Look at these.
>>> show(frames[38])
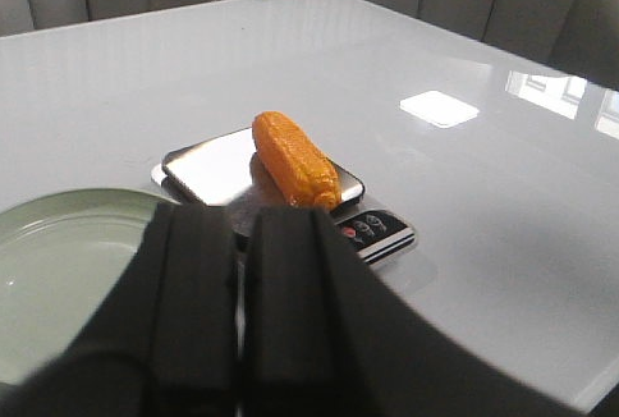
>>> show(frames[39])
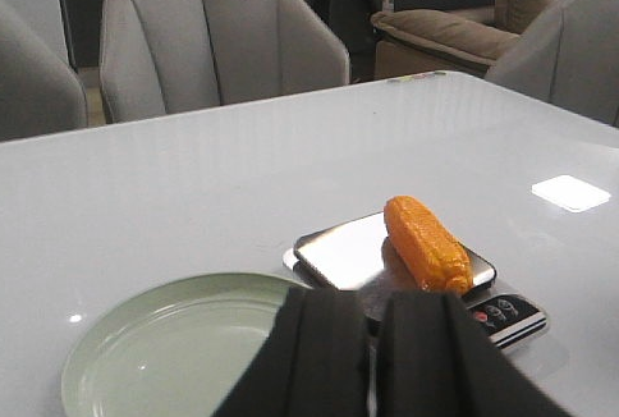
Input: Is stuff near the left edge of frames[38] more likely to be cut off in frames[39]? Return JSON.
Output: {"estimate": "no"}
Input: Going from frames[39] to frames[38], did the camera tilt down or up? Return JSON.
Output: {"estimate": "down"}
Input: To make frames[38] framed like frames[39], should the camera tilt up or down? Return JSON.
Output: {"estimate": "up"}
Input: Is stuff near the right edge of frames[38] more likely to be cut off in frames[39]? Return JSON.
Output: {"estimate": "yes"}
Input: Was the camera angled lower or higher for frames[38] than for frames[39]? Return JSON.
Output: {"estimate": "lower"}
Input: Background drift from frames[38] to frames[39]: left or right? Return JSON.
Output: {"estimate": "right"}
